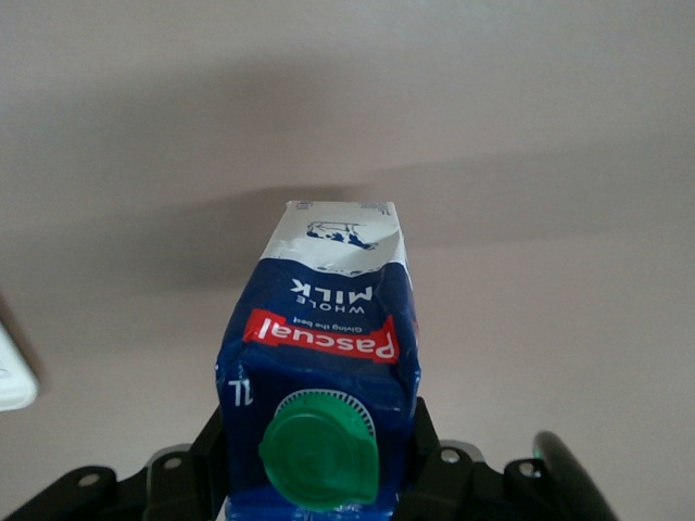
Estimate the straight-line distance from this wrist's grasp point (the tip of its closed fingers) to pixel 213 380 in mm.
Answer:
344

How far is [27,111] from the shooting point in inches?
13.11

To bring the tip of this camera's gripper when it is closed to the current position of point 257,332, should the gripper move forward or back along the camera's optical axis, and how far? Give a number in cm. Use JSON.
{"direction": "back", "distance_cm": 2.4}

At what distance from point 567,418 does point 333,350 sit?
1.619 feet

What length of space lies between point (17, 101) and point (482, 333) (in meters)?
0.47

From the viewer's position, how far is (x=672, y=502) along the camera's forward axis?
60.0 cm

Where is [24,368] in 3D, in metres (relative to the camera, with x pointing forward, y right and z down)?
(0.444, -0.348, 0.114)

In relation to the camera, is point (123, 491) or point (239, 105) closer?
point (123, 491)

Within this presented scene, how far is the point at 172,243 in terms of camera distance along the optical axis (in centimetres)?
39.0

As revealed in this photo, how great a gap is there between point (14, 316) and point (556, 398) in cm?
60.1

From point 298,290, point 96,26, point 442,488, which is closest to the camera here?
point 442,488

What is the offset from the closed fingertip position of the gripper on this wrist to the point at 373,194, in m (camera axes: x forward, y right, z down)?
(0.210, 0.031, -0.120)

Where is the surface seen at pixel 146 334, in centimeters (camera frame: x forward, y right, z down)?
(43.7, -21.3, 7.6)

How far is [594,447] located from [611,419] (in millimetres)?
52

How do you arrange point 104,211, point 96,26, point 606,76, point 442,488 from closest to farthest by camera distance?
point 442,488
point 96,26
point 606,76
point 104,211

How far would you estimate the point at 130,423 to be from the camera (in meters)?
0.50

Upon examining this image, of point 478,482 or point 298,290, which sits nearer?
point 478,482

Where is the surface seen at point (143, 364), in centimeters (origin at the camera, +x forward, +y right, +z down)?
(45.5, -22.5, 11.1)

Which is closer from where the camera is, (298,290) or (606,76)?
(298,290)

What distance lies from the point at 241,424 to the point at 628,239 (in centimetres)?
41.1

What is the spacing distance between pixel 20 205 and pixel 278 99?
0.823 ft

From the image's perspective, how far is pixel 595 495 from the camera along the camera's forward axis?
9.5cm

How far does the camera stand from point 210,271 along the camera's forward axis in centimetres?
40.5

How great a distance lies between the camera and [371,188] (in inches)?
14.59

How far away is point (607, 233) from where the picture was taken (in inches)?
15.63

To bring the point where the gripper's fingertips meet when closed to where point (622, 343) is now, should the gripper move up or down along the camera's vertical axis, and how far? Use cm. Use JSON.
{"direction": "down", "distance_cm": 3.0}

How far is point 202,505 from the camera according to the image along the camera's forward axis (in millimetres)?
100
